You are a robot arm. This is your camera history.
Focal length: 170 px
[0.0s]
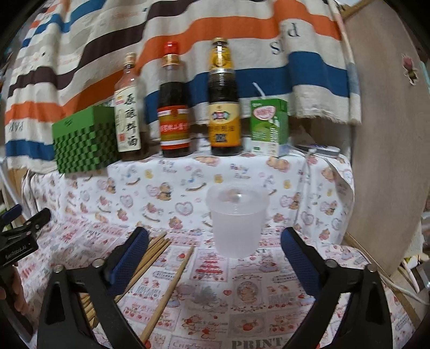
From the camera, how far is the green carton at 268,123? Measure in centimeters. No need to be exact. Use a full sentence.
The distance from the camera to the green carton at 268,123 is 28 cm.
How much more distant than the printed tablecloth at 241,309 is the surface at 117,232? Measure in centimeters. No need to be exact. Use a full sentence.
Subtracting the depth of the printed tablecloth at 241,309 from that of the surface at 117,232 gives 16 cm.
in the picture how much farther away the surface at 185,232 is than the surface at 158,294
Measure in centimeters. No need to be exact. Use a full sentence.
The distance from the camera to the surface at 185,232 exceeds that to the surface at 158,294 by 15 cm.
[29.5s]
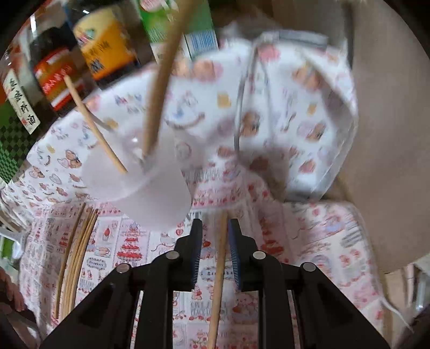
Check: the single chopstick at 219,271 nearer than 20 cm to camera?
yes
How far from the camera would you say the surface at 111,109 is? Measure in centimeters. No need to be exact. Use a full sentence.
The camera sees the surface at 111,109 at a depth of 14 cm.
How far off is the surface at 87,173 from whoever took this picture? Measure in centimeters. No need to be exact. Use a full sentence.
Seen from the camera, the surface at 87,173 lies at a depth of 12 cm.
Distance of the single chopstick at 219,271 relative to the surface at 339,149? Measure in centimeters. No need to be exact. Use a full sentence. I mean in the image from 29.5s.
The distance separating the surface at 339,149 and the single chopstick at 219,271 is roughly 22 cm.
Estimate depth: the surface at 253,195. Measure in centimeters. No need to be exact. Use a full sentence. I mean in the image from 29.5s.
Looking through the camera, the surface at 253,195 is about 18 cm away.
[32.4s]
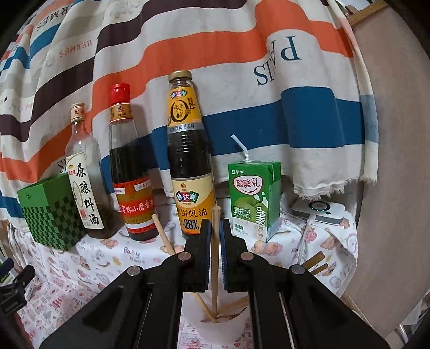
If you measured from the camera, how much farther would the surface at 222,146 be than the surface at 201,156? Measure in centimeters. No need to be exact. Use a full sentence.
Measured from the camera, the surface at 222,146 sits behind the surface at 201,156 by 4 cm.
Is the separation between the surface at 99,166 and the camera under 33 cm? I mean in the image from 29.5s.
yes
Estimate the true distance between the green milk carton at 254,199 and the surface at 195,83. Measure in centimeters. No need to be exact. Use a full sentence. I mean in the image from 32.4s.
The actual distance between the green milk carton at 254,199 and the surface at 195,83 is close to 19 cm.
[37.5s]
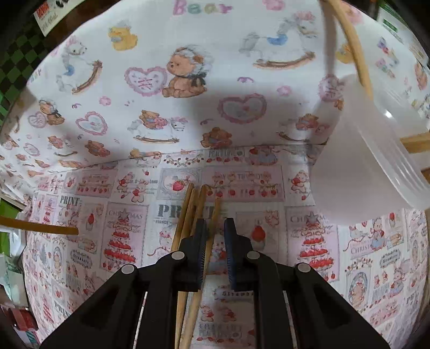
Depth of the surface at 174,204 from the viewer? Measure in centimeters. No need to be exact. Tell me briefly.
The surface at 174,204 is at a depth of 14 cm.
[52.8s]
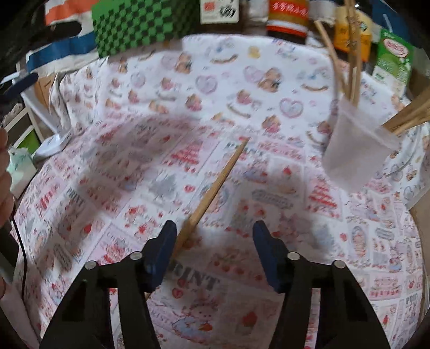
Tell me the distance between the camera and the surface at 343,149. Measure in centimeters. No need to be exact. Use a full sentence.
From where the picture was taken, the surface at 343,149 is about 15 cm away.
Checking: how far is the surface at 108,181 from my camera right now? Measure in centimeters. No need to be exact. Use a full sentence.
The distance from the camera to the surface at 108,181 is 18 cm.
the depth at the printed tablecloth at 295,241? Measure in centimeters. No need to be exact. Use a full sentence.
The range from the camera to the printed tablecloth at 295,241 is 13 cm.
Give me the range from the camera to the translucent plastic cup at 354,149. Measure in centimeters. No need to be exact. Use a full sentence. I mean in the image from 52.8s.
Judging by eye, the translucent plastic cup at 354,149 is 13 cm from the camera.
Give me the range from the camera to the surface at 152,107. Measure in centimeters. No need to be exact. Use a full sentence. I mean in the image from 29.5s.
From where the picture was taken, the surface at 152,107 is about 8 cm away.
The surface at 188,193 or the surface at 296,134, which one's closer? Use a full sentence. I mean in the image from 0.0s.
Looking at the surface at 296,134 and the surface at 188,193, what sits nearer the lens is the surface at 188,193.
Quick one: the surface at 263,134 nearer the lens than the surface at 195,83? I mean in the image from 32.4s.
no
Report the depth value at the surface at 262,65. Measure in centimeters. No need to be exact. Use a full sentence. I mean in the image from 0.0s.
The distance between the camera and the surface at 262,65 comes out to 28 cm.
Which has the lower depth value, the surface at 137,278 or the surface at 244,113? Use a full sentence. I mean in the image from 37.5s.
For the surface at 137,278 versus the surface at 244,113, closer to the camera is the surface at 137,278.
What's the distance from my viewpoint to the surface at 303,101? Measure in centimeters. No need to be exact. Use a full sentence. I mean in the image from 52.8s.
The camera is separated from the surface at 303,101 by 19 cm.
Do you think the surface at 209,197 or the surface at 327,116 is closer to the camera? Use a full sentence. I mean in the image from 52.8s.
Of the surface at 209,197 and the surface at 327,116, the lower depth value goes to the surface at 209,197.
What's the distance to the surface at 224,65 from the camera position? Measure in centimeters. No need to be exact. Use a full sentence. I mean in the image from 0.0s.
The camera sees the surface at 224,65 at a depth of 25 cm.
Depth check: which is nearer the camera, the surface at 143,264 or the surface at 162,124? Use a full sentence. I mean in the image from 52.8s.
Comparing the surface at 143,264 with the surface at 162,124, the nearer to the camera is the surface at 143,264.
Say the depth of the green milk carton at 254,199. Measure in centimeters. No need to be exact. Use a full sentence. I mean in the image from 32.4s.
The depth at the green milk carton at 254,199 is 21 cm.
